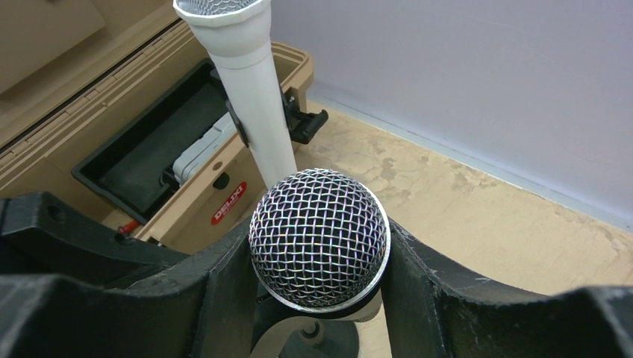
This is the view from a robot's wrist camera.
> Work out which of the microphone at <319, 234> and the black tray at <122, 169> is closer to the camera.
microphone
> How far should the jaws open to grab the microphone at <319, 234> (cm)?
5.0
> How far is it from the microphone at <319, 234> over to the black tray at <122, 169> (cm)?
50.6
